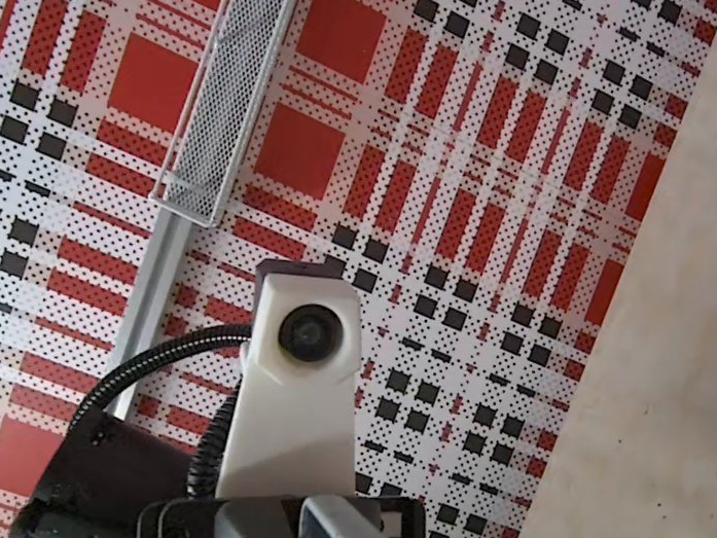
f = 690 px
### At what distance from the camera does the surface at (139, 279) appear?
The camera is 0.699 m from the surface at (139, 279).

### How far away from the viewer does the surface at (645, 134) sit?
It's about 0.728 m away.

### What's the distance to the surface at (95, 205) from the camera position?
0.713 m.

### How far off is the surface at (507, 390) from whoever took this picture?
Its depth is about 0.727 m.

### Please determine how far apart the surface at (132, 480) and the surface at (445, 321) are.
I get 0.467 m.

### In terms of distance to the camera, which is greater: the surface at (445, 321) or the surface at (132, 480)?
The surface at (445, 321), I'd say.

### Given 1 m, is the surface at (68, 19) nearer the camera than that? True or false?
true

